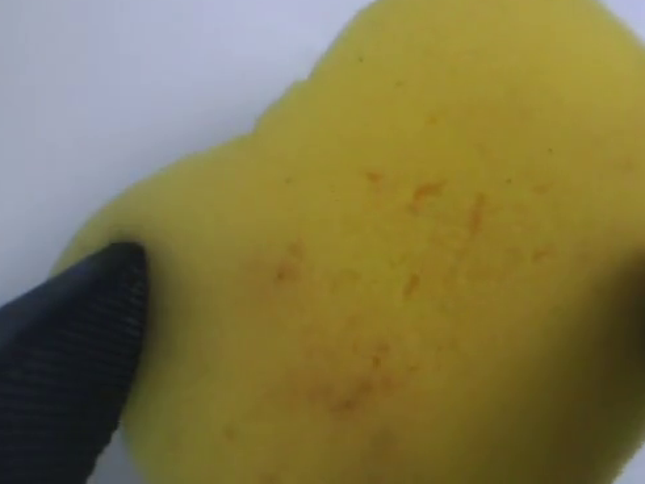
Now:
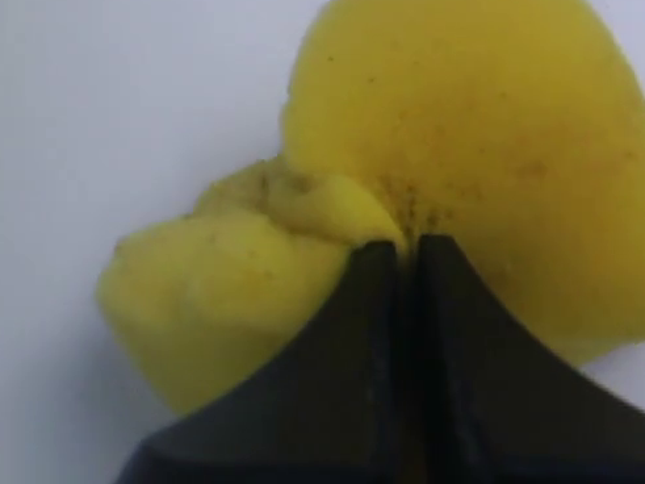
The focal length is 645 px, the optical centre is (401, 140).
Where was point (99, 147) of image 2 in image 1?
[227, 118]
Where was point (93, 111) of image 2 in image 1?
[230, 82]
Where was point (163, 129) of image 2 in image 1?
hidden
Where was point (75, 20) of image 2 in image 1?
out of view
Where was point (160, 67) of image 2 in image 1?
[302, 59]
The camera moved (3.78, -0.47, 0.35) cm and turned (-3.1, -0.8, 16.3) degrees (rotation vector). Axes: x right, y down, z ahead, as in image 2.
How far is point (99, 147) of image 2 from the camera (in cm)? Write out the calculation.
Same point in image 1: (227, 118)
Lens distortion: small
With the camera's turn undone = (227, 118) rotated by (3.1, 0.8, -16.3) degrees = (232, 132)
Disparity in x = 232 - 99 = 133 px
Pixels from centre = 232 - 401 = -169 px
Depth = (focal length * move right - pixels from centre * move ahead) / disparity = (645 * 3.78 - (-169) * 0.35) / 133 = (2438.1 - (-59.15)) / 133 = 2497.25 / 133 = 18.8 cm
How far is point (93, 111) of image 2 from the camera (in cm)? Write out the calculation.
Same point in image 1: (230, 82)
Lens distortion: small
With the camera's turn undone = (230, 82) rotated by (3.1, 0.8, -16.3) degrees = (224, 97)
Disparity in x = 224 - 93 = 131 px
Pixels from centre = 224 - 401 = -177 px
Depth = (focal length * move right - pixels from centre * move ahead) / disparity = (645 * 3.78 - (-177) * 0.35) / 131 = (2438.1 - (-61.95)) / 131 = 2500.05 / 131 = 19.1 cm
